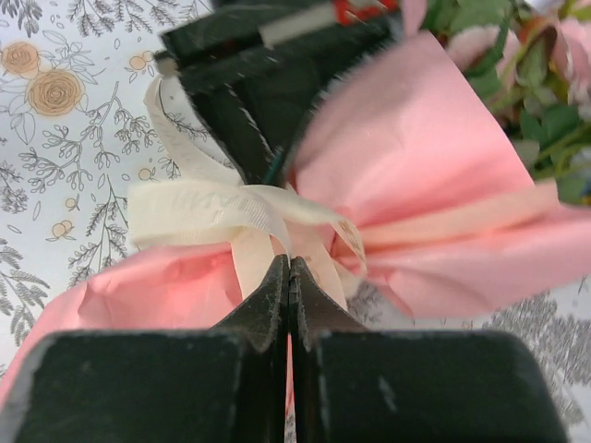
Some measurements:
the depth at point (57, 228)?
251 mm

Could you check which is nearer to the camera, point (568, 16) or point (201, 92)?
Point (201, 92)

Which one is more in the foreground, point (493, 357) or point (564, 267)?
Point (493, 357)

